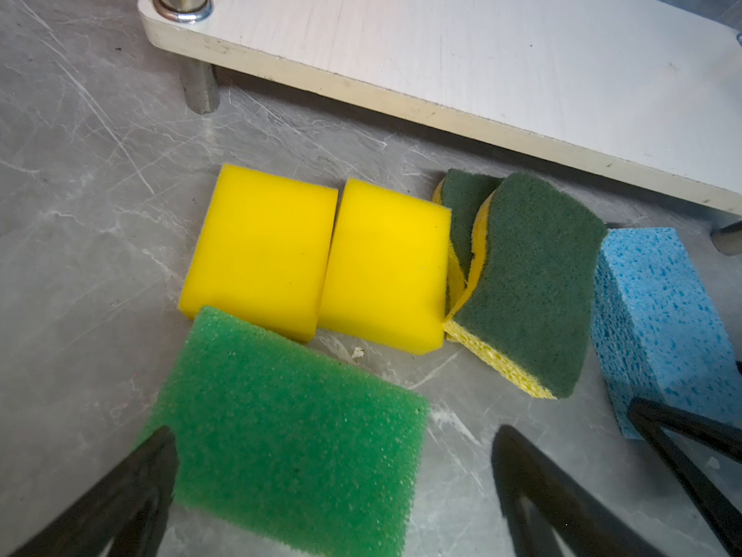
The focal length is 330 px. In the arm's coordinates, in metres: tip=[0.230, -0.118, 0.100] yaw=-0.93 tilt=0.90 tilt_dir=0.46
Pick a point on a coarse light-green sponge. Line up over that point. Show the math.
Coarse light-green sponge: at (290, 428)
Going straight down, the gripper lands at: (308, 438)
Error right in the picture ≈ -0.007 m
Error up in the picture ≈ 0.004 m
Picture right, in the arm's axes = (cos(yaw), sin(yaw)) = (cos(-0.93), sin(-0.93)) = (0.598, -0.802)
Picture up, in the arm's axes = (-sin(yaw), cos(yaw)) = (0.802, 0.598)
Move = error right * picture right + error up * picture up = -0.007 * (0.598, -0.802) + 0.004 * (0.802, 0.598) = (-0.001, 0.008) m
Goal = tip + move = (0.230, -0.118) + (-0.001, 0.008) = (0.229, -0.110) m
Distance to move = sqrt((-0.001)^2 + 0.008^2) = 0.008 m
Lined up already (within 0.02 m)? 0.008 < 0.02, so yes
